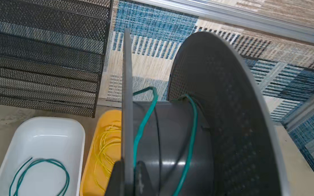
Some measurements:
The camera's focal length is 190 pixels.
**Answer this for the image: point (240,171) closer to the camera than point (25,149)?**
yes

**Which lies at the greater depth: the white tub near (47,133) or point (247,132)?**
the white tub near (47,133)

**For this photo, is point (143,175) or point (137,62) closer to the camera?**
point (143,175)

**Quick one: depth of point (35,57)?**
about 50.2 centimeters

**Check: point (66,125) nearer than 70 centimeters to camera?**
yes

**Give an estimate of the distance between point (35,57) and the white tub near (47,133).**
about 20.7 centimeters

